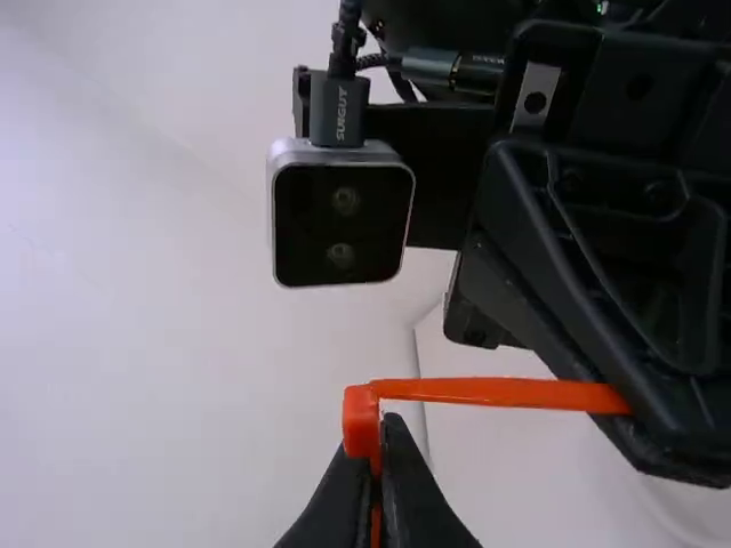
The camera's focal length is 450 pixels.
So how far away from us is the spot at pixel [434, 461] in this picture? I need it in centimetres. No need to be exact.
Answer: 71 cm.
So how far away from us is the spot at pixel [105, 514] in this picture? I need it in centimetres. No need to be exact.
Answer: 37 cm.
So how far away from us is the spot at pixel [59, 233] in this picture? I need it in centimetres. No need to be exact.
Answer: 54 cm.
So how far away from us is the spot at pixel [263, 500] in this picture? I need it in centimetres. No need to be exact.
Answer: 48 cm.
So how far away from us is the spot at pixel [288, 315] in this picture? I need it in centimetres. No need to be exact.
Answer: 76 cm.
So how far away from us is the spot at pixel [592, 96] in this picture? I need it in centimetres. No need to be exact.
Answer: 12 cm.
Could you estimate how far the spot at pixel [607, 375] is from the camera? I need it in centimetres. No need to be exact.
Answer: 8 cm.
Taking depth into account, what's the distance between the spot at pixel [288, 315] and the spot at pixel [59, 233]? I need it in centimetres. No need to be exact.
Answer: 34 cm.
